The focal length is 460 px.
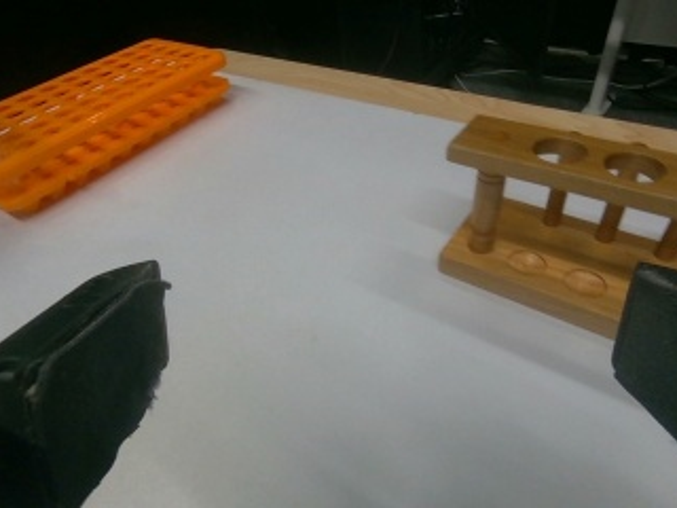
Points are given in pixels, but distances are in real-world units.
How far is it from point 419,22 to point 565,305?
147.8 centimetres

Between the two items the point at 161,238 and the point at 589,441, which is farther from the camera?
the point at 161,238

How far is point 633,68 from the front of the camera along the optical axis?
1.757 meters

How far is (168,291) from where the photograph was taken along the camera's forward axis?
281 mm

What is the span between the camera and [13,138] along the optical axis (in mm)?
359

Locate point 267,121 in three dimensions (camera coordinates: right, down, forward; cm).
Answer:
(-6.7, -12.5, 43.5)

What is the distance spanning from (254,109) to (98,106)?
140 millimetres

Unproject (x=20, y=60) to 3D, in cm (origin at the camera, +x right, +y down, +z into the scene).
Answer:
(-69.0, -42.0, 99.0)

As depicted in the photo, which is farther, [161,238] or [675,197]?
[161,238]

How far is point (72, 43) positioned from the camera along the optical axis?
109.2 centimetres

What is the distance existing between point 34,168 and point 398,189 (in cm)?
27.3

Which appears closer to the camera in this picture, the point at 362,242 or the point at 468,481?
the point at 468,481

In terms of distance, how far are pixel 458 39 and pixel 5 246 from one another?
1853mm

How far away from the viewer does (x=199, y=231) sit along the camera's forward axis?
12.78 inches

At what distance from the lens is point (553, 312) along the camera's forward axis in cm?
23.7

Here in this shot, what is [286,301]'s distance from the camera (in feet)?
0.880

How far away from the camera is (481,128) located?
220 mm

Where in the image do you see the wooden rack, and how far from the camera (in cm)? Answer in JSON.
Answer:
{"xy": [625, 200], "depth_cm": 18.0}
